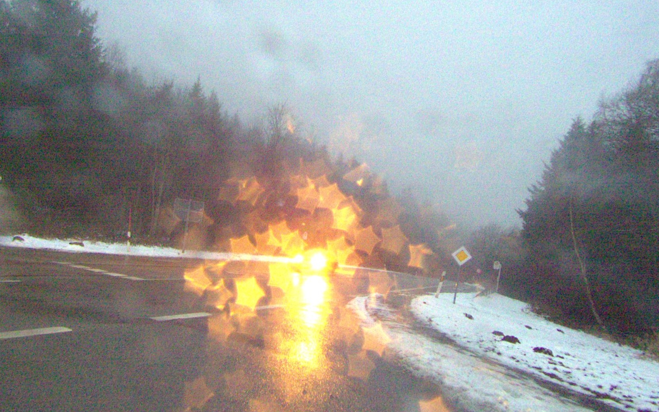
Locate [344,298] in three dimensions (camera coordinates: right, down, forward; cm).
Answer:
(47, 292, 1466)

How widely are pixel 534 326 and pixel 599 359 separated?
602 cm

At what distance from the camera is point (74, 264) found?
12.6 m

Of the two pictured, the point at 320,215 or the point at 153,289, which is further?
the point at 320,215

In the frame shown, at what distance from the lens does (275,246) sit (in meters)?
55.2

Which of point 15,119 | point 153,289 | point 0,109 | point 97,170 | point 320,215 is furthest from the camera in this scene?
point 320,215

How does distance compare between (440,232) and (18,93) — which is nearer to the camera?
(440,232)

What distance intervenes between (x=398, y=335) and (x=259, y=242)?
160 feet

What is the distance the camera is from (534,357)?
8171 millimetres

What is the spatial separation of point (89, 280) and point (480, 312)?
13477mm

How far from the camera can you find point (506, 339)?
430 inches

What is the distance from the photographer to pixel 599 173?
25881 millimetres

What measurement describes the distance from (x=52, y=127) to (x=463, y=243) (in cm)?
2735

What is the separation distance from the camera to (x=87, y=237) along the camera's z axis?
80.1 feet

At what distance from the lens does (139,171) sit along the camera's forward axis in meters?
35.0

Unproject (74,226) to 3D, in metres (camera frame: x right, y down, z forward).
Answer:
(-14.62, 1.13, 24.98)

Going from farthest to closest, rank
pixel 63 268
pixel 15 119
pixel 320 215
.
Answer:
pixel 320 215
pixel 15 119
pixel 63 268

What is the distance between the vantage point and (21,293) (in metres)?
7.52

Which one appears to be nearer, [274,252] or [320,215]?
[274,252]

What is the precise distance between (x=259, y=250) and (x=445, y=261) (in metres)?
29.0

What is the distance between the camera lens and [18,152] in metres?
30.5

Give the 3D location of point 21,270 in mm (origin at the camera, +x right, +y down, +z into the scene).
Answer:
(-7269, 1450, 10127)

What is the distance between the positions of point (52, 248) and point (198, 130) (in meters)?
15.8
